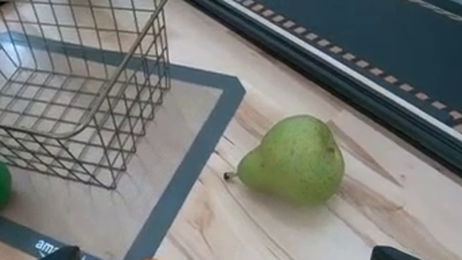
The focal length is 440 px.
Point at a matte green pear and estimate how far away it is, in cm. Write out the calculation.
Pixel: (291, 169)
Endpoints: (265, 136), (329, 196)
Apparent size = √((329 − 265)² + (196 − 136)²) = 88 px
True size ≈ 7.6 cm
Distance = focal length × true size ÷ apparent size = 440 × 7.6 ÷ 88 = 38.0 cm
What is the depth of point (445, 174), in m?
0.413
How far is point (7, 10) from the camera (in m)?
0.713
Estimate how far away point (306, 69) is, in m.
0.507
